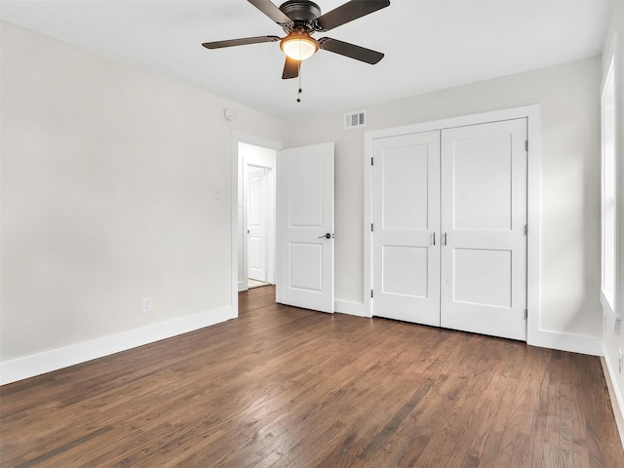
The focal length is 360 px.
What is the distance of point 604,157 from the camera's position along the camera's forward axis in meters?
2.76

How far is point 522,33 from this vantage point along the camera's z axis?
2637 mm

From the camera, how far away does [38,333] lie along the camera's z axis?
2.63m

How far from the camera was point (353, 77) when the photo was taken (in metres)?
3.42

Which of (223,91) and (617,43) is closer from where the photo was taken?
(617,43)

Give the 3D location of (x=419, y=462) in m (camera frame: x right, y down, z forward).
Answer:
(0.50, 1.06, 1.65)

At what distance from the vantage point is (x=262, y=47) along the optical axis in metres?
2.85

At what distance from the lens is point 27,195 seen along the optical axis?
2.57 metres

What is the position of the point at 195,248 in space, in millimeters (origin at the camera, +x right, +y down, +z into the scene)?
(-1227, 149, 3762)

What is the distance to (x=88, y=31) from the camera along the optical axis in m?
2.62

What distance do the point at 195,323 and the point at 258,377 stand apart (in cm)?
146

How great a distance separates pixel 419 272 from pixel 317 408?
2.16 m

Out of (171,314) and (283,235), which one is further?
(283,235)

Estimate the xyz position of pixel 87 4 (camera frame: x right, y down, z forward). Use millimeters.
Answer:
(-1446, -1477, 2299)

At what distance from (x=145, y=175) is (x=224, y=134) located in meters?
1.09

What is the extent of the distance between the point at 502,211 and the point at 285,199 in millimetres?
2608

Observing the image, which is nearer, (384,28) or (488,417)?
(488,417)

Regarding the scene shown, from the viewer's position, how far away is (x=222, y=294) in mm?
4059

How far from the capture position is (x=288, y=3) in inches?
84.1

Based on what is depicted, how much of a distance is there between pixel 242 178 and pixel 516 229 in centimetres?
439

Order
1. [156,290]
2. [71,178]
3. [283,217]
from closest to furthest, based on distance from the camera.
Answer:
[71,178] → [156,290] → [283,217]

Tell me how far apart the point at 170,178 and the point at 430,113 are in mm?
2771

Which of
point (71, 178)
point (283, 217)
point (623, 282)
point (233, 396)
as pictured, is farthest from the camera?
point (283, 217)
